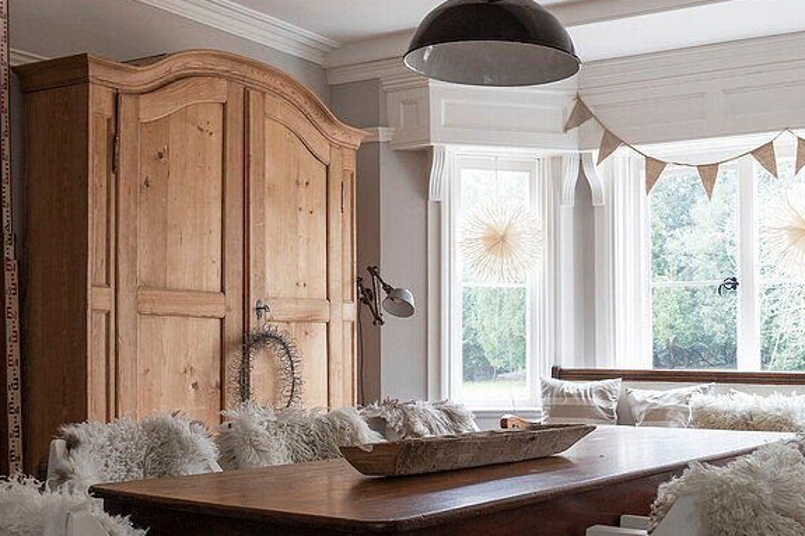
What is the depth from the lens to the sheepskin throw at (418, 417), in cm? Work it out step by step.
Edges: (366, 421), (472, 413)
Real size across the line of sight ≈ 36.1 cm
Size in the image = sqrt((472 - 366)^2 + (421 - 413)^2) = 106 px
Focal length ≈ 1040 px
Depth = focal length * real size / size in the image = 1040 * 36.1 / 106 = 354.2 cm
